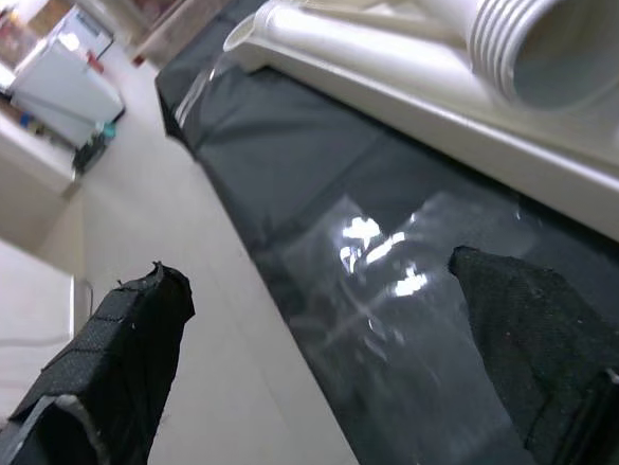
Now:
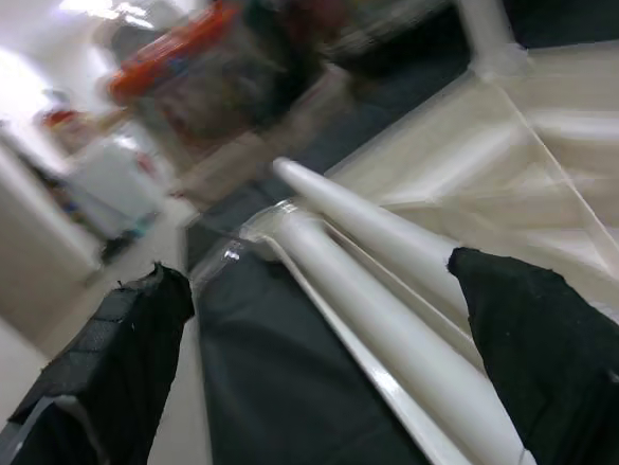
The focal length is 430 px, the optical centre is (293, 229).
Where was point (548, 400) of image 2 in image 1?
on the gripper
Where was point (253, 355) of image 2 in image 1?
[253, 141]
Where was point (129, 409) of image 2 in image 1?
on the gripper
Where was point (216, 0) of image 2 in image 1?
out of view
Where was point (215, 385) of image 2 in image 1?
[222, 174]
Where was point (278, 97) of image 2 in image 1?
out of view
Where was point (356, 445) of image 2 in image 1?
[363, 162]
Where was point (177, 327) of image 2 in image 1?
on the gripper
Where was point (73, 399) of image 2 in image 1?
on the gripper
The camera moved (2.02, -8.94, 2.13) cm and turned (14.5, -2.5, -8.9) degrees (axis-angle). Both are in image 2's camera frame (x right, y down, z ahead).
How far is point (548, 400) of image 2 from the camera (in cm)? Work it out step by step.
Same point in image 1: it moves with the camera, so can't triangulate
Depth by eye ~ 7.0 cm
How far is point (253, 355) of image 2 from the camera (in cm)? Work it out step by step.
Same point in image 1: (253, 141)
Lens distortion: small
With the camera's turn undone = (253, 141) rotated by (-14.5, 2.5, 8.9) degrees = (278, 247)
Shift in y = 247 - 355 = -108 px
Pixels from centre = 247 - 229 = 18 px
Depth = (focal length * move down - pixels from centre * move ahead) / shift = (430 * (-8.94) - 18 * 2.13) / (-108) = (-3844.2 - 38.34) / (-108) = -3882.54 / (-108) = 35.9 cm
